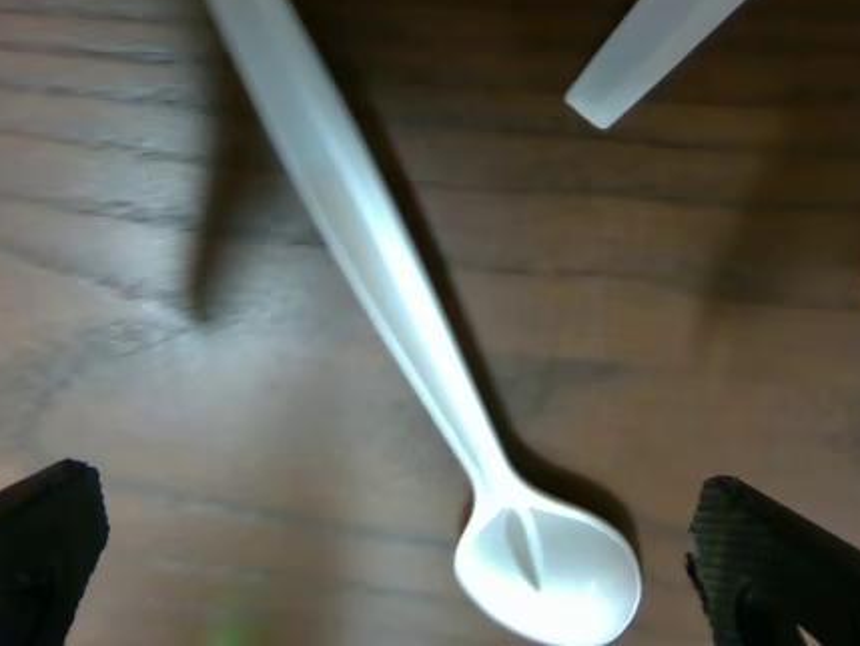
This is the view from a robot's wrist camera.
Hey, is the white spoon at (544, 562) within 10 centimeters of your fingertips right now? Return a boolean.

true

